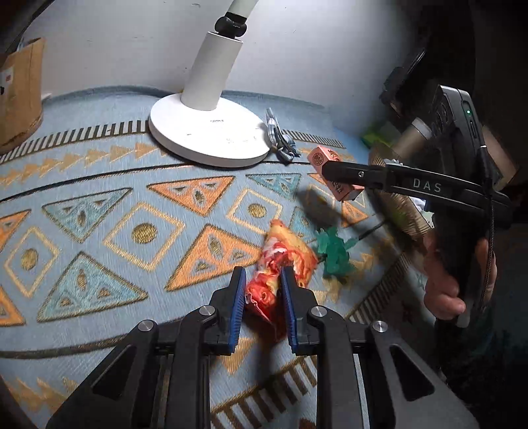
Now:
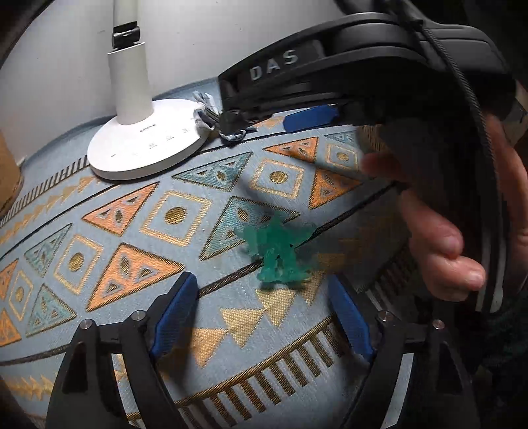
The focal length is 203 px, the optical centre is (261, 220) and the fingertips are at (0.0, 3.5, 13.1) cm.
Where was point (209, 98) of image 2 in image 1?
[275, 116]
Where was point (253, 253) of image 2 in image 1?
[321, 251]
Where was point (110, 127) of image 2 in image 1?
[173, 103]
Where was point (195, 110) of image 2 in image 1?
[270, 125]
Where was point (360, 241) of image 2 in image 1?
[370, 256]
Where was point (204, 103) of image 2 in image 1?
[275, 121]
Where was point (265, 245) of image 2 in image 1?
[329, 246]
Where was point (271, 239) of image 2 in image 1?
[332, 242]
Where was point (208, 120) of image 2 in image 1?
[277, 137]
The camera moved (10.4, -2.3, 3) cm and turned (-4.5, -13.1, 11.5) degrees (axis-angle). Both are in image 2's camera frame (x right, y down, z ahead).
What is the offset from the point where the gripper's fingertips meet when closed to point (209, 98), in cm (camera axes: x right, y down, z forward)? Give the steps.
Match in image 1: (275, 116)
Lens distortion: too large to triangulate
Estimated depth ~ 20.1 cm
Right of the camera ~ -6.1 cm
Down from the camera ~ -14.3 cm
Offset = (right, down, depth) - fingertips = (-6.1, -14.3, 20.1) - (0.0, 3.5, 13.1) = (-6.1, -17.8, 7.0) cm
Would closing now pinch that exact spot? no
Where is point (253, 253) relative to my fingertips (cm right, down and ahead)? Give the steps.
Match in image 1: (321, 251)
Lens distortion: small
Corrected for the turn = (321, 251) rotated by (4.5, 13.1, -11.5) degrees = (379, 219)
Parallax in x = 379 - 253 = 126 px
Pixels from centre = 379 - 261 = 118 px
Depth = (focal length * move right - pixels from centre * move ahead) / parallax = (203 * 10.4 - 118 * 3) / 126 = (2111.2 - 354) / 126 = 1757.2 / 126 = 13.9 cm
Right of the camera = (x - centre x) * depth / focal length = (253 - 261) * 13.9 / 203 = -0.5 cm
Down from the camera = (y - centre y) * depth / focal length = (253 - 220) * 13.9 / 203 = 2.3 cm
Offset = (right, down, depth) - fingertips = (-0.5, 2.3, 13.9) - (0.0, 3.5, 13.1) = (-0.5, -1.2, 0.8) cm
Would closing now pinch that exact spot? maybe
